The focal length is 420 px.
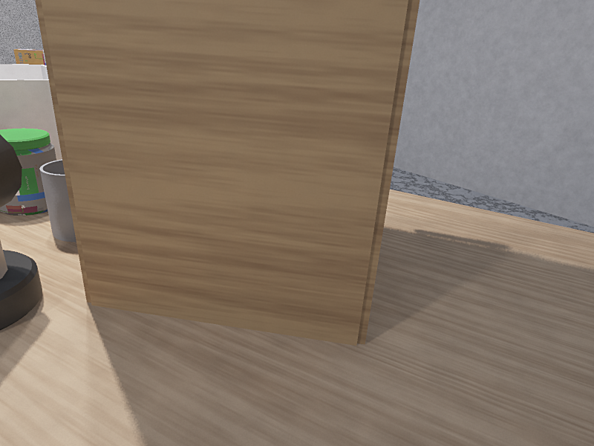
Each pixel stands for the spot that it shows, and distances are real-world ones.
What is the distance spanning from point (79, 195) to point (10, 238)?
244mm

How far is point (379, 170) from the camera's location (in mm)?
319

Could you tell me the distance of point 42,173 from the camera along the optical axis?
1.670 ft

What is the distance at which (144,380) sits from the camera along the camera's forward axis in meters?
0.333

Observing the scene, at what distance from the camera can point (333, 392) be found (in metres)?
0.333

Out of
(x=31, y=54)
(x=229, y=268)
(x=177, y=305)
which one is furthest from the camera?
(x=31, y=54)

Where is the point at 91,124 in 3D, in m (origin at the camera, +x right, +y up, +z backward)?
(-0.168, 0.081, -0.341)

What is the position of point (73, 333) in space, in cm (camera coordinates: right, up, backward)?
(-20.3, -10.0, -37.8)

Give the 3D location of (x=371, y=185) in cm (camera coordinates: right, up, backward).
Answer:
(5.8, 2.9, -32.4)

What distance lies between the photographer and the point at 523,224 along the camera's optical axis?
0.688m

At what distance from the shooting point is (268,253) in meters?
0.362

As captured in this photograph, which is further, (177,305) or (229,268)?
(177,305)

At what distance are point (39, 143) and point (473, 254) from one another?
2.044 ft

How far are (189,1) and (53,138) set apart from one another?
551mm

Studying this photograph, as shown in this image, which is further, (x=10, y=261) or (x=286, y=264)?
(x=10, y=261)

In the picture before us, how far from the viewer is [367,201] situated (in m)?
0.330

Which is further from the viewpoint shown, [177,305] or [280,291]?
[177,305]

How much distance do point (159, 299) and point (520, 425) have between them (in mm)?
324

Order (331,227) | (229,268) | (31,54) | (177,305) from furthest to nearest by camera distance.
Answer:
(31,54) → (177,305) → (229,268) → (331,227)

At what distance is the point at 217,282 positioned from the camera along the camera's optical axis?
0.383 meters

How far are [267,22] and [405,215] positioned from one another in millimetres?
467

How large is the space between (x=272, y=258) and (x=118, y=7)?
0.224m

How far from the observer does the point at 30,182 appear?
58.3cm
